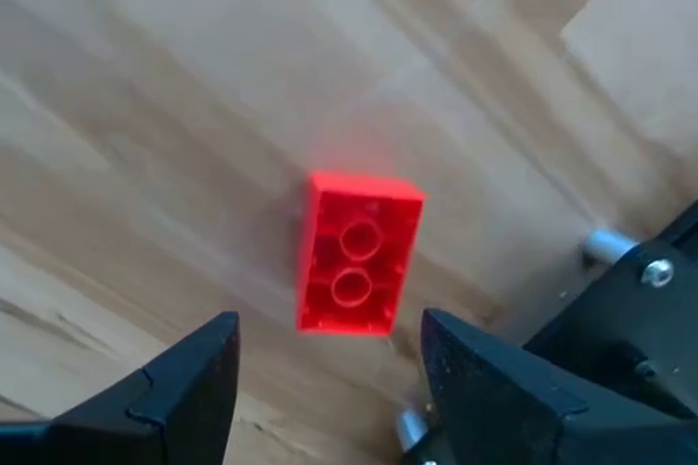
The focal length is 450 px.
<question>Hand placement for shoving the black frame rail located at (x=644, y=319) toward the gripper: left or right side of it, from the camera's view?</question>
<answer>Right</answer>
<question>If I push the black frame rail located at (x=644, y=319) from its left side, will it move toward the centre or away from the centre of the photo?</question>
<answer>Away from the centre</answer>
